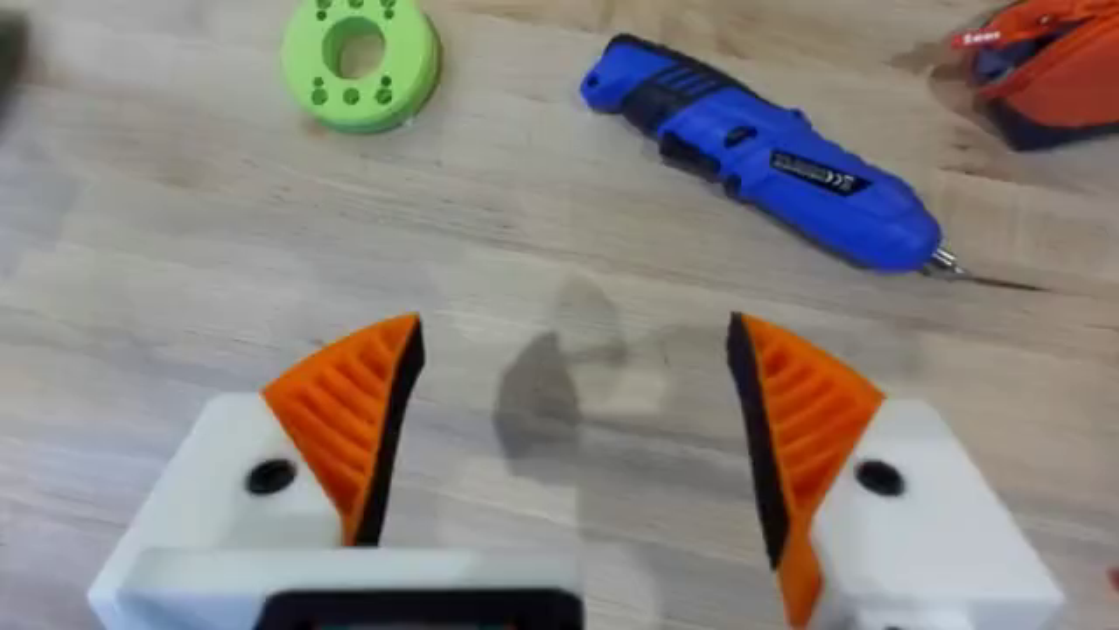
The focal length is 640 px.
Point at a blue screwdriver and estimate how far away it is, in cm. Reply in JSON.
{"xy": [768, 156], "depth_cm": 32.0}
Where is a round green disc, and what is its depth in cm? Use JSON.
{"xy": [361, 63], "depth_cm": 38.6}
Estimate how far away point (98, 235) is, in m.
0.39
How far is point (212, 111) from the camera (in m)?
0.39
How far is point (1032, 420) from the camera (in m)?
0.35
